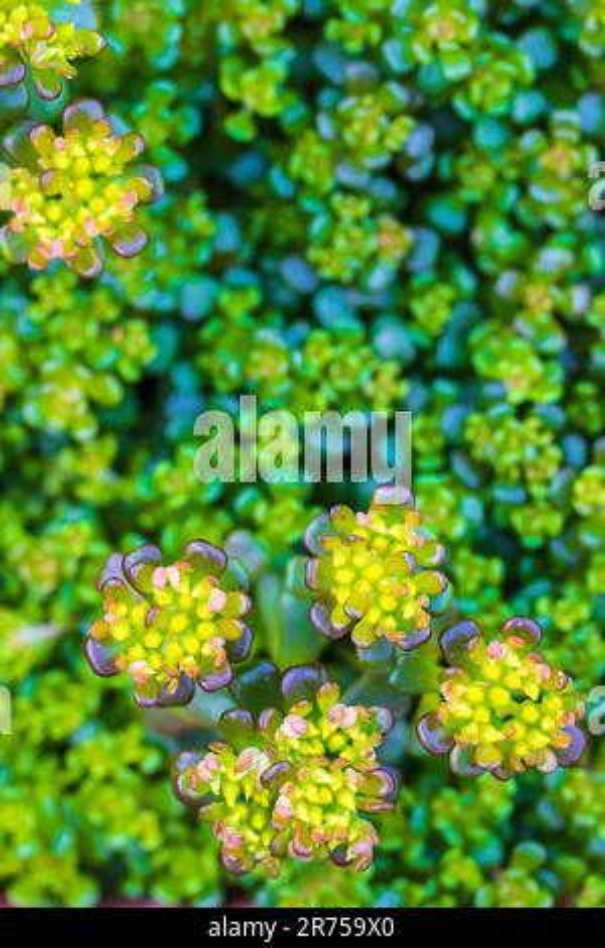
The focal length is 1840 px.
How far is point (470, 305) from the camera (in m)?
0.314
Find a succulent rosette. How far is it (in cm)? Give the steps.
Pixel: (293, 777)
Edges: (206, 821), (390, 723)
Size in pixels = √((390 − 206)² + (821 − 723)²) = 208 px
Physical size ≈ 2.9 cm
Distance = focal length × physical size / size in pixels = 1840 × 2.9 / 208 = 25.7 cm
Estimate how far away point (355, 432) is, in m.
0.305
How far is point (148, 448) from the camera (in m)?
0.323
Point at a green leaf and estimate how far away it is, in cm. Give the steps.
Pixel: (287, 624)
Edges: (265, 575), (303, 664)
Size in pixels = √((303 − 265)² + (664 − 575)²) = 97 px
Physical size ≈ 1.5 cm
Distance = focal length × physical size / size in pixels = 1840 × 1.5 / 97 = 28.5 cm
